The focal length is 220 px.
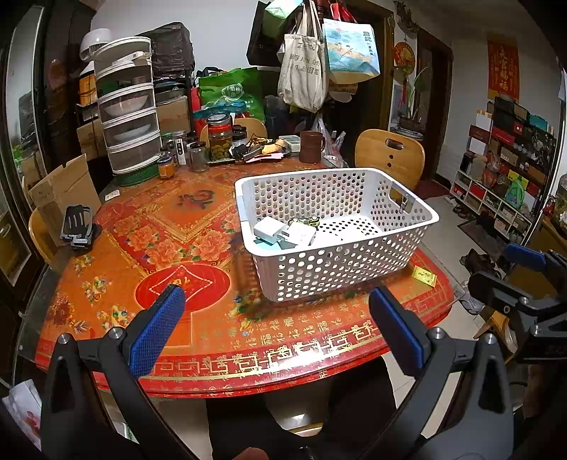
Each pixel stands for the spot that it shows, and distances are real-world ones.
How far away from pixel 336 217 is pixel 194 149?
0.55 meters

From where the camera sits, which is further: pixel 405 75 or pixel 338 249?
pixel 405 75

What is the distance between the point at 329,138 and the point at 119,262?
1.04m

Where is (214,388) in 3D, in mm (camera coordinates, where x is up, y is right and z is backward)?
(-208, -79, -207)

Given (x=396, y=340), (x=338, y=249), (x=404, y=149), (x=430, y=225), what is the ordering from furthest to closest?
(x=404, y=149) → (x=430, y=225) → (x=338, y=249) → (x=396, y=340)

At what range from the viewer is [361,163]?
1114 mm

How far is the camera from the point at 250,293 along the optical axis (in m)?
0.34

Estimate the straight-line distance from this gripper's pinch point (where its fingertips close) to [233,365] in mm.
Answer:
195

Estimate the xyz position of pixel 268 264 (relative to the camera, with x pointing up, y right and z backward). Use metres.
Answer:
(-0.048, -0.011, -0.246)

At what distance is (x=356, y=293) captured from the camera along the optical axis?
329mm

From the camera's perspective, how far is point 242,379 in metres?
0.22

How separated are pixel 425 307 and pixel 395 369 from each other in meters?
0.85

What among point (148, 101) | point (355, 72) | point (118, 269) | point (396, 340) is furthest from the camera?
point (355, 72)

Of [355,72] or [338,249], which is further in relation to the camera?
[355,72]

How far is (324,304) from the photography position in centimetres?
31.7

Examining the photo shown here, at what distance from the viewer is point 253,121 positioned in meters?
1.19

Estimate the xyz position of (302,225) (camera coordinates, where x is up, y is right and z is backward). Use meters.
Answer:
(-0.004, 0.046, -0.414)

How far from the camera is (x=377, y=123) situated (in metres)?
1.94

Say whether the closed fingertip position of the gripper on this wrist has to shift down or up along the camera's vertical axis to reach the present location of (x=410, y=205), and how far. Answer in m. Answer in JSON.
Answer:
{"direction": "up", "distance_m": 0.067}

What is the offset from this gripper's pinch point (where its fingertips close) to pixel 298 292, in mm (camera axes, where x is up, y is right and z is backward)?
(-62, 30, -164)

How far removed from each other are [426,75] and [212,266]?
315.0cm

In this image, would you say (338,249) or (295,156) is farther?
(295,156)

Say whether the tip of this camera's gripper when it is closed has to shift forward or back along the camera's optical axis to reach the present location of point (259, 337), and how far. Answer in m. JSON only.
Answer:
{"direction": "forward", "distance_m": 0.143}

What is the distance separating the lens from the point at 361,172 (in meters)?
0.44

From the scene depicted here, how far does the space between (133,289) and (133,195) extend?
45.2 centimetres

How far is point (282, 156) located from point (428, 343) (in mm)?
823

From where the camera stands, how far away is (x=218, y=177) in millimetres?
707
